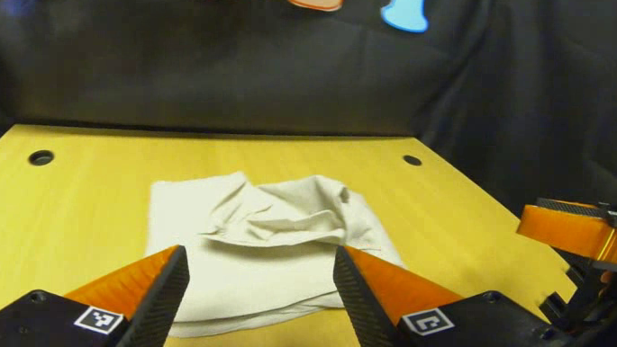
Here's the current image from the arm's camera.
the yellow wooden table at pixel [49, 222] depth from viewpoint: 11 in
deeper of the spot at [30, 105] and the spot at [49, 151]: the spot at [49, 151]
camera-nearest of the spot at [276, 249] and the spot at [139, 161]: the spot at [276, 249]
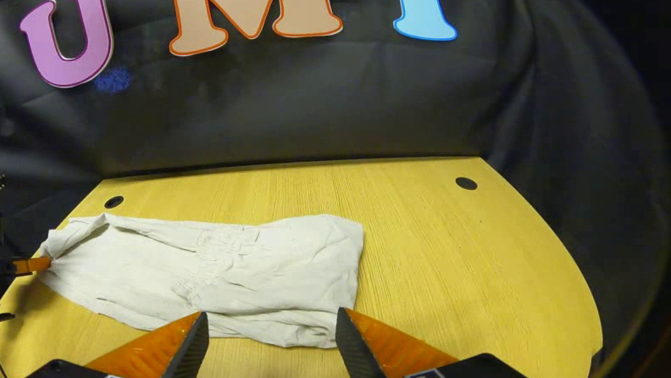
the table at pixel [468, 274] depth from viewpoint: 15 in
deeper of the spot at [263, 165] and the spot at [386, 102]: the spot at [263, 165]
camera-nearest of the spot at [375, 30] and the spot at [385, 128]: the spot at [375, 30]
